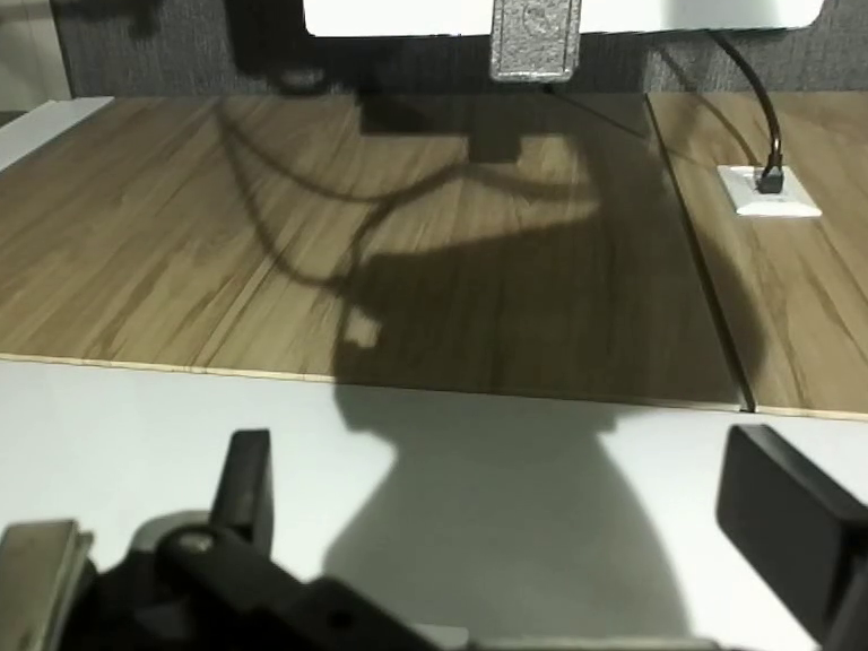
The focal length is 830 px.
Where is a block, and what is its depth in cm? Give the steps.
Pixel: (537, 25)
Edge pixels: (491, 22), (578, 27)
Apparent span = √((578 - 491)² + (27 - 22)²) = 87 px
Real span ≈ 5.1 cm
Depth = focal length · real span / apparent span = 830 · 5.1 / 87 = 48.7 cm
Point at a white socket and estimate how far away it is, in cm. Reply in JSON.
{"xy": [771, 206], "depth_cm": 92.4}
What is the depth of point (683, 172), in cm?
104.8
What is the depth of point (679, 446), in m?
0.598
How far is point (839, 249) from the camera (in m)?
0.839
